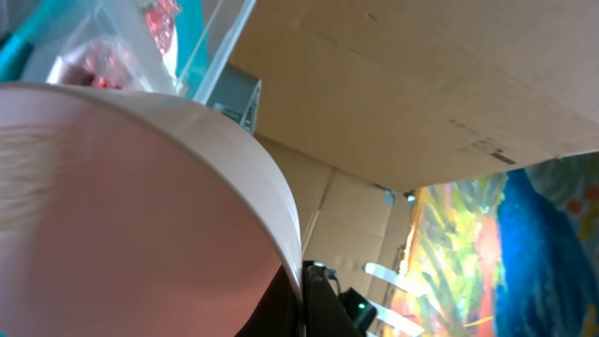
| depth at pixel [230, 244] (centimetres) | 14 |
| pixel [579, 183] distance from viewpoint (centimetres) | 165 |
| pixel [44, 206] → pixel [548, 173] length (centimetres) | 207 |
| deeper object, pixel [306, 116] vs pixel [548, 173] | pixel [548, 173] |
